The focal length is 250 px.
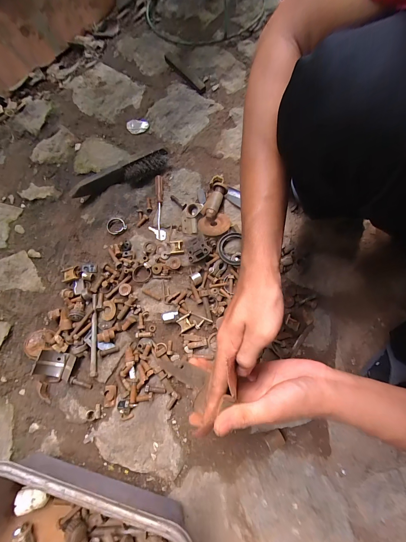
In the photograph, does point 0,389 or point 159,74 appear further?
point 159,74

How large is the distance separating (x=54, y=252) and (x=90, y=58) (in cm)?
56.6

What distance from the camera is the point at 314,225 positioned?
0.546m

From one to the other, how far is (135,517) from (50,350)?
307mm

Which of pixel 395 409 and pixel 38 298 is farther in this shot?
pixel 38 298

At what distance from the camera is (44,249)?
0.531 metres

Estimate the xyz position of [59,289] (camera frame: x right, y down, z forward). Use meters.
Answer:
(-0.301, 0.039, 0.515)

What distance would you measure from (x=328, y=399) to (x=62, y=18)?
1.035 meters

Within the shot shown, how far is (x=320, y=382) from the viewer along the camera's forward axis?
0.811 ft

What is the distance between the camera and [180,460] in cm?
43.6

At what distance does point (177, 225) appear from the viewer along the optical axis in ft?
1.790

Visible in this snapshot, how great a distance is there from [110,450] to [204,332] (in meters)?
0.263

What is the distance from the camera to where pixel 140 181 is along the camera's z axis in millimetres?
563

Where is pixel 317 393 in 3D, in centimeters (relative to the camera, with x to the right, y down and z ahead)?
(11.0, 11.8, 23.6)

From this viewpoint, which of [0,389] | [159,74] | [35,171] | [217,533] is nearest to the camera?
[217,533]

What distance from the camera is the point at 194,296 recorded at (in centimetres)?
50.7

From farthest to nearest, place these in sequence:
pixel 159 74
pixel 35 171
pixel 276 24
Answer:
pixel 159 74
pixel 35 171
pixel 276 24

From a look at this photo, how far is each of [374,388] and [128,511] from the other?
1.135 feet

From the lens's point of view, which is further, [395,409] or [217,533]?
[217,533]

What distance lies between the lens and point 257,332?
8.92 inches

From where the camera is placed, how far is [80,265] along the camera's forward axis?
1.732ft

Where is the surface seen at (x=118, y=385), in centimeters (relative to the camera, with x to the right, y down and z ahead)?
(-15.9, 21.7, 46.4)

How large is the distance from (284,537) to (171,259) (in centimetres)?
51.4
